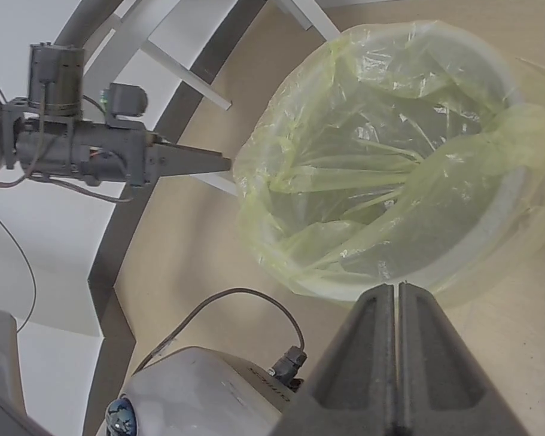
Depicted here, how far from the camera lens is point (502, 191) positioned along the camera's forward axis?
0.133m

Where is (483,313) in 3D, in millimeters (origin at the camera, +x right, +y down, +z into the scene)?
(236, 129, 318)

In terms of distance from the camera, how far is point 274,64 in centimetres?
80.4

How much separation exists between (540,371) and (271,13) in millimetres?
1153

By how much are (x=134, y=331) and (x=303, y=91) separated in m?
0.890

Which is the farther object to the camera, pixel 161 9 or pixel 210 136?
pixel 210 136

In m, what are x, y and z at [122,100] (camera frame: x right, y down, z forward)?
(-0.151, -0.102, 0.292)

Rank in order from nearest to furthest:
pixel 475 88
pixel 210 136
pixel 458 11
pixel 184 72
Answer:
1. pixel 475 88
2. pixel 458 11
3. pixel 184 72
4. pixel 210 136

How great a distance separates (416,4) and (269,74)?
0.434 meters

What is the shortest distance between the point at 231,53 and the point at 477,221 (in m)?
1.075

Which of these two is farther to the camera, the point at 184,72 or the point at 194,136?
the point at 194,136

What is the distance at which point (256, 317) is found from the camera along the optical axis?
0.588 metres

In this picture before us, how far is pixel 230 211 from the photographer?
739 mm

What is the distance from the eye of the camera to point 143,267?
96.4 centimetres

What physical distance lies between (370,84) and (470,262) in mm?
184

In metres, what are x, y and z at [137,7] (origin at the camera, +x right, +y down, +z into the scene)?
(-0.194, -0.246, 0.347)

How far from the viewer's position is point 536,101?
13.0 centimetres

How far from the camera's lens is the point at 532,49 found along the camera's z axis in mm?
309

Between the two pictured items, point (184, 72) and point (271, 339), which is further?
point (184, 72)

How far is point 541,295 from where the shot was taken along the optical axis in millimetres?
271

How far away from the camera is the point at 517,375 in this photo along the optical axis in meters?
0.272

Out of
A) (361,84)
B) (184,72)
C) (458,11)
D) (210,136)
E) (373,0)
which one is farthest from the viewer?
(210,136)

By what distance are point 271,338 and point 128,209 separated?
27.80 inches
